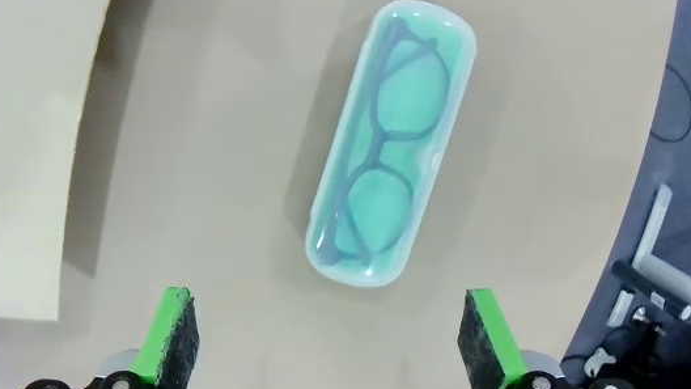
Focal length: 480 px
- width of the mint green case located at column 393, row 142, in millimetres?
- It's about 63 millimetres across.
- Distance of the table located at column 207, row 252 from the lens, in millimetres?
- It's about 300 millimetres away.
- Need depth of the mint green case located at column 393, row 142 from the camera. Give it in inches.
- About 10.5 inches.
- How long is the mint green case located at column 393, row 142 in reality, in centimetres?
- Best guess, 17.1 centimetres.
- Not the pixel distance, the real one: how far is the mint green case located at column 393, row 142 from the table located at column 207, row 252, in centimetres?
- The distance is about 13.7 centimetres.
